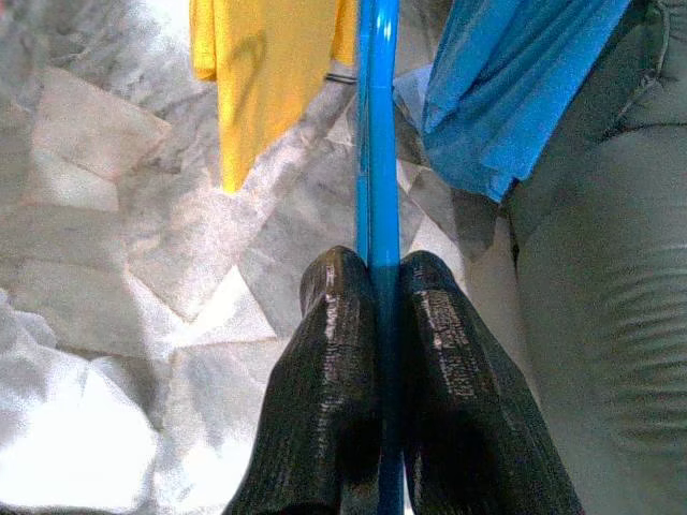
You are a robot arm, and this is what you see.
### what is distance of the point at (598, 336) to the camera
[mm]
616 mm

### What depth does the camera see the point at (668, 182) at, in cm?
58.9 cm

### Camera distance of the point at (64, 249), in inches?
32.3 in

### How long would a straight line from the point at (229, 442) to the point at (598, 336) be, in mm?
584 mm

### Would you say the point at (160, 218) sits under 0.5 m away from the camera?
no

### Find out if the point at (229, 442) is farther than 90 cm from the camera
no

